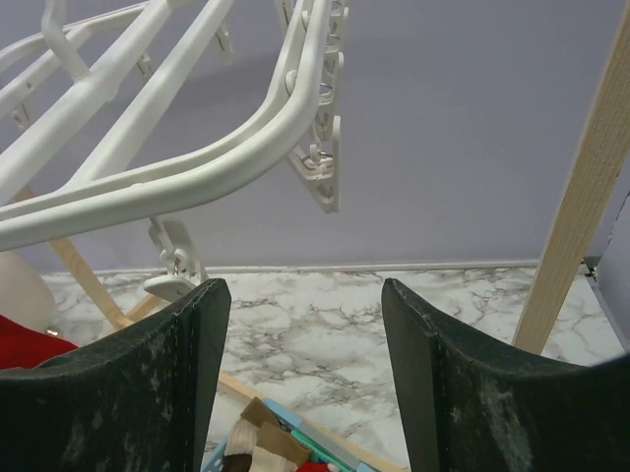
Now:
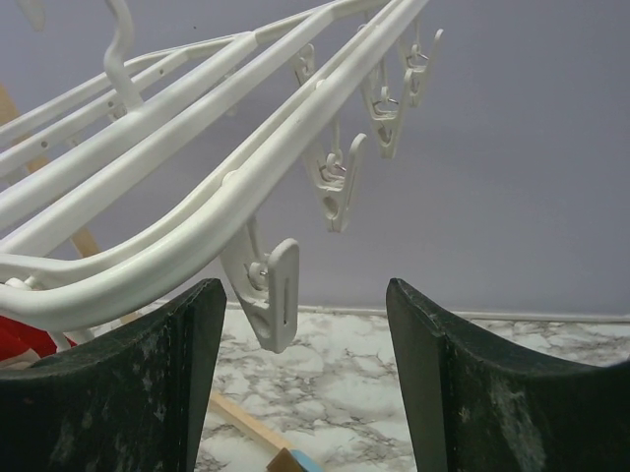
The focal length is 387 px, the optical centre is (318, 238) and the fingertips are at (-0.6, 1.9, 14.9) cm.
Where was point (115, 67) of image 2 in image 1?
[55, 33]
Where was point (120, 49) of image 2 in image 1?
[56, 15]
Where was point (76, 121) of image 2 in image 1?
[15, 93]
